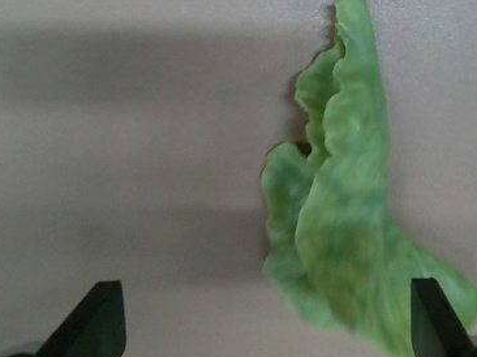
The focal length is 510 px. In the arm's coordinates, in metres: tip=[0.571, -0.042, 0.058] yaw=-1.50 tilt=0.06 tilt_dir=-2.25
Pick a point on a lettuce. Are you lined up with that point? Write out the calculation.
Lettuce: pixel (349, 201)
Spot straight below the gripper: (269, 232)
Error right in the picture: about 0.030 m
Error up in the picture: about 0.019 m
Picture right, in the arm's axes = (cos(yaw), sin(yaw)) = (cos(-1.50), sin(-1.50)) = (0.071, -0.997)
Picture up, in the arm's axes = (-sin(yaw), cos(yaw)) = (0.997, 0.071)
Move = error right * picture right + error up * picture up = 0.030 * (0.071, -0.997) + 0.019 * (0.997, 0.071) = (0.021, -0.029) m
New position = tip + move = (0.571, -0.042) + (0.021, -0.029) = (0.592, -0.071) m
Distance to move = sqrt(0.021^2 + (-0.029)^2) = 0.036 m
Lined up (within 0.02 m)? 0.036 >= 0.02, so no
